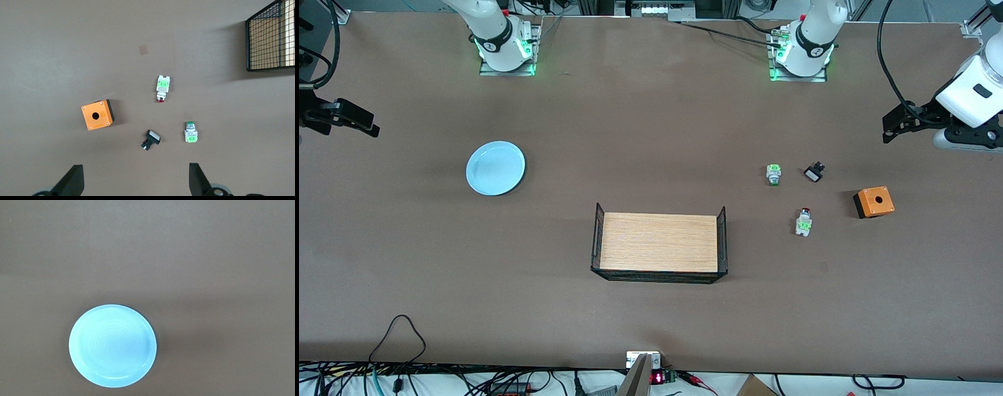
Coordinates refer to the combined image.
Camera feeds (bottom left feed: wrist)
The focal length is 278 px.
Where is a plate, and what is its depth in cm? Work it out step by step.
Pixel: (113, 347)
Edge pixels: (69, 346), (157, 346)
Size in the image = 157 - 69 = 88 px
Real size ≈ 18.8 cm
Distance from the camera = focal length · real size / size in the image = 278 · 18.8 / 88 = 59.4 cm
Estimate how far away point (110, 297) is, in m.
0.587
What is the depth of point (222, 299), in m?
0.585
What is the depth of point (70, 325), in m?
0.599
